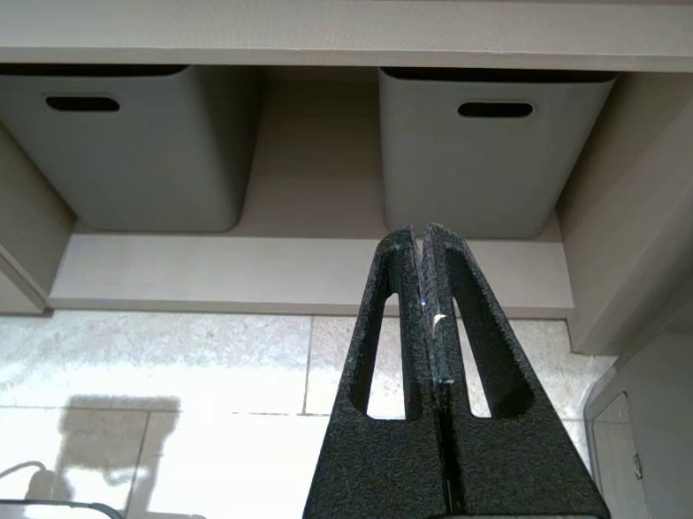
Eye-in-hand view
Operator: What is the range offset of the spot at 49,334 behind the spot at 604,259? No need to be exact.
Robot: Roughly 14 centimeters farther from the camera.
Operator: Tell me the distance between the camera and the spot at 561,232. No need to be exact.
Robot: The camera is 76 centimeters from the spot at 561,232.
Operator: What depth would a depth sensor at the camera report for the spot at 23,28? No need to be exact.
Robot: Roughly 44 centimeters from the viewpoint.
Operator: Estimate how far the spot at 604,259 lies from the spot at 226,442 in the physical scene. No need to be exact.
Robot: About 49 centimeters apart.
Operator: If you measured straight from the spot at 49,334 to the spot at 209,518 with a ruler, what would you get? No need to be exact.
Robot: Straight line: 33 centimeters.
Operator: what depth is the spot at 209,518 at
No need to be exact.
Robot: The spot at 209,518 sits about 63 centimeters away.
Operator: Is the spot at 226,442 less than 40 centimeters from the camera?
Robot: no
